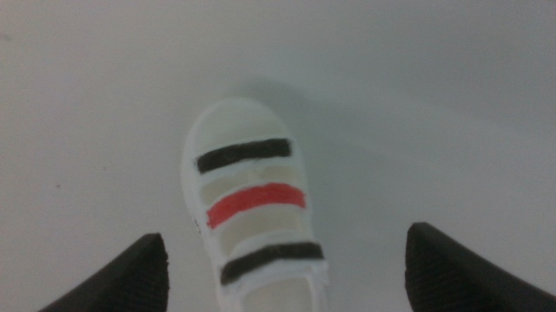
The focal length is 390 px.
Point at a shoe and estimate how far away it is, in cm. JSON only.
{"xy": [252, 216], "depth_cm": 15.7}
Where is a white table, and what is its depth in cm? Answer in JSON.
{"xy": [417, 103], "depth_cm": 22.7}
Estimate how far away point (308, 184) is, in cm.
21.2
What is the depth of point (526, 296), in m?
0.076
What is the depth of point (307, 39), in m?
0.218
